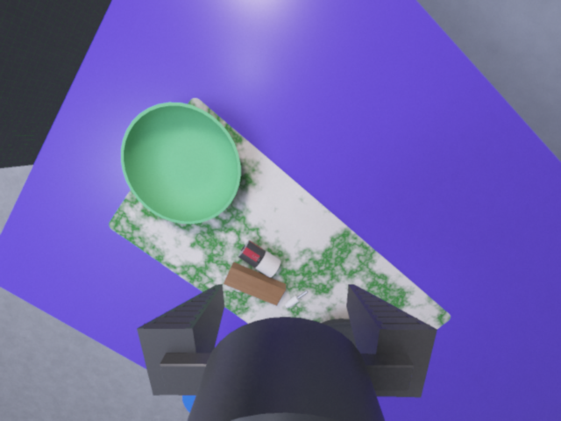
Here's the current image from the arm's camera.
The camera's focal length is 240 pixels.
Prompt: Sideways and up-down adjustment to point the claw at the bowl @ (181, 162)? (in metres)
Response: Left 0.125 m, up 0.061 m

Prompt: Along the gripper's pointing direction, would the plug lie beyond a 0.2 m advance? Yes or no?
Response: No

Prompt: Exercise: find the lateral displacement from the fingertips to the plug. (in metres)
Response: Right 0.015 m

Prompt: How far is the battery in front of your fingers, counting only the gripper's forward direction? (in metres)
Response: 0.143 m

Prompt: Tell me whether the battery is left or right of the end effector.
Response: Left

